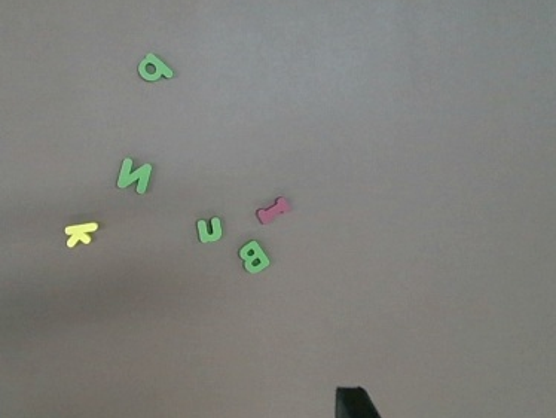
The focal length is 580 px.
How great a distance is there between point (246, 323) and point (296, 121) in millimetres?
219

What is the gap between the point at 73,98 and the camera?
0.555m

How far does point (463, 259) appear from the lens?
63.9 centimetres

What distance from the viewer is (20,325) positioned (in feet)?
1.917

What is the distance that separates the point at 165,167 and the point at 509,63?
0.366 metres

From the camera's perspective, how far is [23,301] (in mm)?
581

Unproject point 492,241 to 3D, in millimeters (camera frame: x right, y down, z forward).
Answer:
(225, 34, 641)

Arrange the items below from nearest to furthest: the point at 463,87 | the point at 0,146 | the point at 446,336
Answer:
the point at 0,146
the point at 463,87
the point at 446,336

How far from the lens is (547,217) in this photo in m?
0.645

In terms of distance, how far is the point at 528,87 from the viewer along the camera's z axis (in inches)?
24.34

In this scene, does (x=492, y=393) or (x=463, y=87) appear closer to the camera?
(x=463, y=87)

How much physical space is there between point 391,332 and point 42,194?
397 millimetres

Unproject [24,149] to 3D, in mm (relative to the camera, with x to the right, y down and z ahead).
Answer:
(-257, -60, 556)

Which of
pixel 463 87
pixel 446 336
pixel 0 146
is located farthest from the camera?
pixel 446 336

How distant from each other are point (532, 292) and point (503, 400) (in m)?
0.126

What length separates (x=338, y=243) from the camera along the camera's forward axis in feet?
2.025

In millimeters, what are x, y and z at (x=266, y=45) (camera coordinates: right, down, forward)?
(-12, -164, 574)

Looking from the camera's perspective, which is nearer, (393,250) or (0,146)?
(0,146)

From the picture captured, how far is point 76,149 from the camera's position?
0.564 metres

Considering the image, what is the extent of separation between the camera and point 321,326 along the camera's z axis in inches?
24.81

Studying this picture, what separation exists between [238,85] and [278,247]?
0.172 metres

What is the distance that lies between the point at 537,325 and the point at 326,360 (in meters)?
0.232
